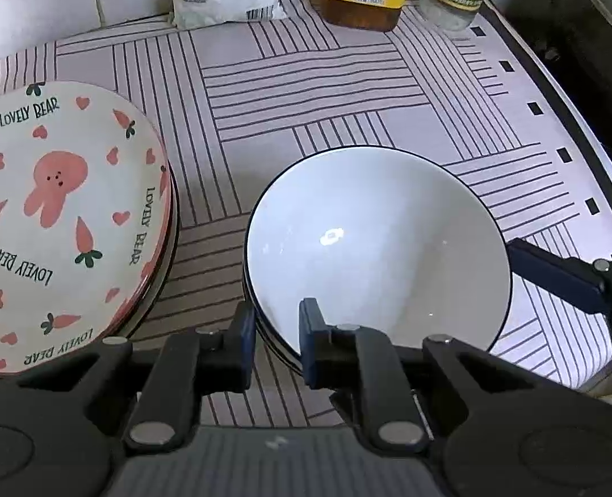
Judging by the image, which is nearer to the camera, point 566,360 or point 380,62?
point 566,360

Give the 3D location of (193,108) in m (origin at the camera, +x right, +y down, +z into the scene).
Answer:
(-0.086, -0.107, 0.308)

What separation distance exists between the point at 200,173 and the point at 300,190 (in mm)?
128

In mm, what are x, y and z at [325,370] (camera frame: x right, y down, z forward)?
(5, 28, 97)

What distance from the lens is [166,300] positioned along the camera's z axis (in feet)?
0.825

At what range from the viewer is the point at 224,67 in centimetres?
32.9

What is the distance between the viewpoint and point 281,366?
9.68 inches

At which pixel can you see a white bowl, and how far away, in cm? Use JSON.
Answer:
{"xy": [376, 252], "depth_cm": 19.5}

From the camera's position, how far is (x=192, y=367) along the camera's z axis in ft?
0.266

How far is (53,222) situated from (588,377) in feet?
1.351

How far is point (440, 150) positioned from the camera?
1.071 ft

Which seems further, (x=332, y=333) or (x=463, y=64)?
(x=463, y=64)

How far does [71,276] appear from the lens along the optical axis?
231 mm

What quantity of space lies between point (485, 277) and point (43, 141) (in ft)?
0.957

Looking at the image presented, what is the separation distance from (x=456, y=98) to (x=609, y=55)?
21.2 centimetres

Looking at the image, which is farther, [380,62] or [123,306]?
[380,62]

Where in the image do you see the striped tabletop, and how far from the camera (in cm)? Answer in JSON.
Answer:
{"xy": [326, 88], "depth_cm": 33.5}

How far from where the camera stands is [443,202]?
0.621ft

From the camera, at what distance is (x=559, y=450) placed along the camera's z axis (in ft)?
0.179
